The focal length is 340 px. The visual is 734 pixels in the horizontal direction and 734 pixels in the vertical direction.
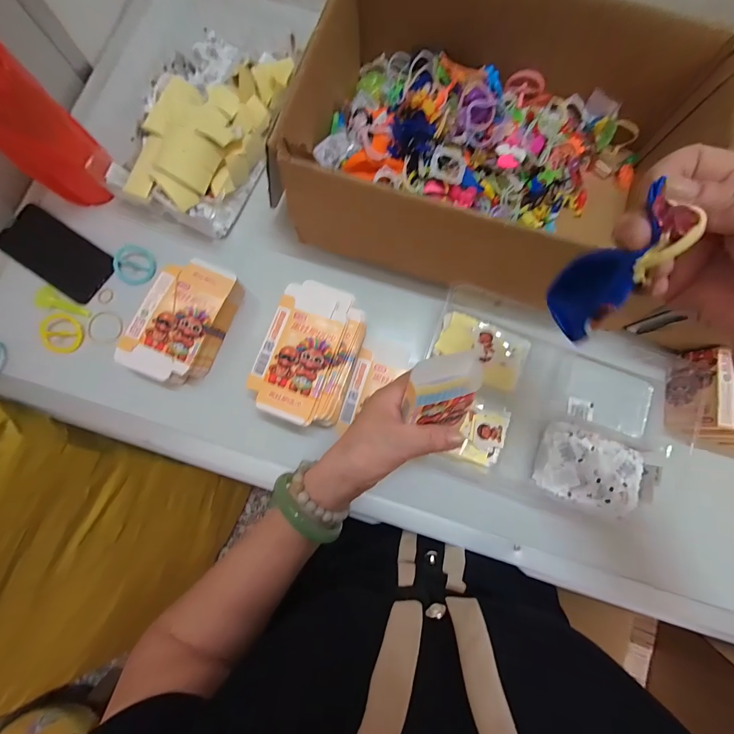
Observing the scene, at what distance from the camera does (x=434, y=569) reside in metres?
0.359

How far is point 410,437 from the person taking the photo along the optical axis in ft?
0.921

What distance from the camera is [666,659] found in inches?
31.81

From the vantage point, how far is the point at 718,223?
177 millimetres

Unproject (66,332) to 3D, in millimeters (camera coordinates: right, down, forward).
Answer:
(-404, -46, 461)

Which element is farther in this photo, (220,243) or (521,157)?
(220,243)

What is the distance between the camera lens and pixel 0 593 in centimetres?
46.4

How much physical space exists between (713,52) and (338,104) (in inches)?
16.46

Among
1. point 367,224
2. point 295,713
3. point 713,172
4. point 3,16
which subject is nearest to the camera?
point 713,172

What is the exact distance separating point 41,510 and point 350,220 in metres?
0.575

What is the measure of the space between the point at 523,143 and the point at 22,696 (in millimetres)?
1131

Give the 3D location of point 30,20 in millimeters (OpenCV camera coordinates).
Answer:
(-437, -450, 444)

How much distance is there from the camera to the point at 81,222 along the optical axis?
0.475 meters

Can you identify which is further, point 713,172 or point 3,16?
point 3,16

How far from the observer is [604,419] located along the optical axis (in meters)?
0.434

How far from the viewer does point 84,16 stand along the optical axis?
0.481 m

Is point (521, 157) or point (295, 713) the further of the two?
point (521, 157)

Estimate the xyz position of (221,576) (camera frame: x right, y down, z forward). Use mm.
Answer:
(-126, 181, 296)

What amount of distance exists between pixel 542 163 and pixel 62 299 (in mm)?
641

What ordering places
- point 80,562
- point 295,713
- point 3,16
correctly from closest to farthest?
1. point 295,713
2. point 3,16
3. point 80,562

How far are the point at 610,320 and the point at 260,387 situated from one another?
0.453 m

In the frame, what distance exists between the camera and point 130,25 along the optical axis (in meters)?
0.512

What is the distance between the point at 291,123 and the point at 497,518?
0.493 metres
